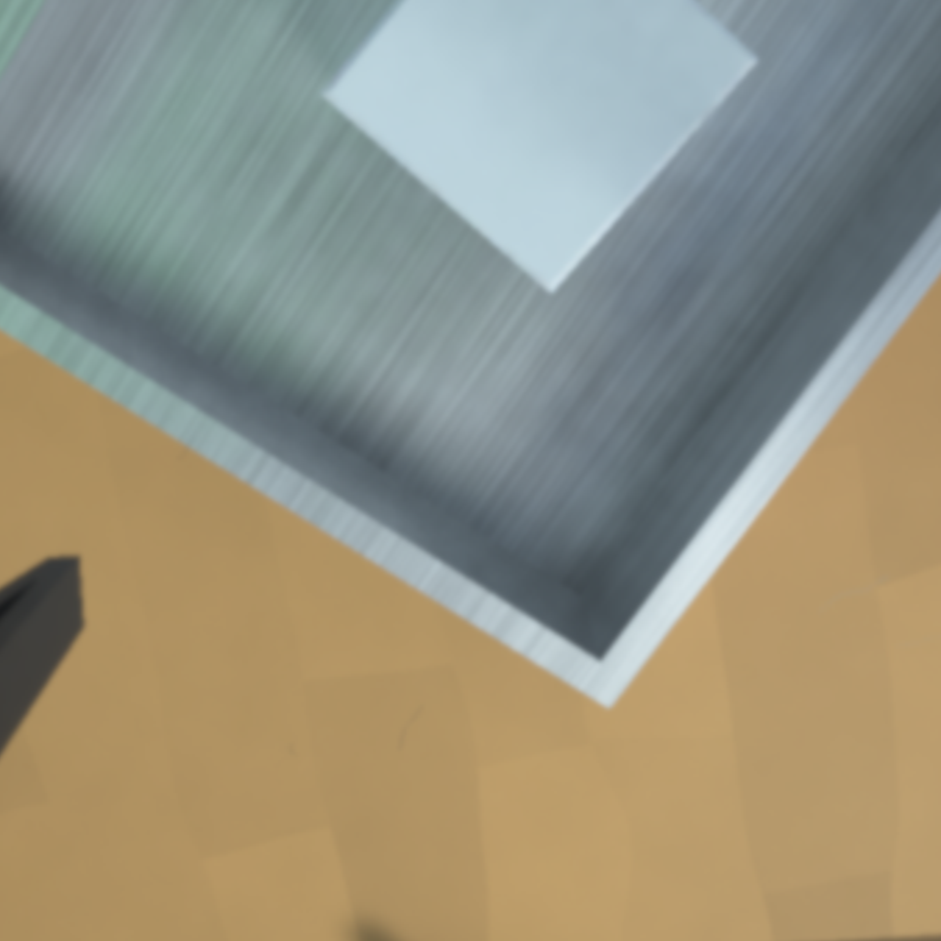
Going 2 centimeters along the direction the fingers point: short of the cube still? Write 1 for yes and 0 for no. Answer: 1
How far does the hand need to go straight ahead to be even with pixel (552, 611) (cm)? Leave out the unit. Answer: 5.6
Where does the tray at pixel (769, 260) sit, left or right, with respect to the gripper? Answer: right
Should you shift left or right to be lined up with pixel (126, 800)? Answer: left
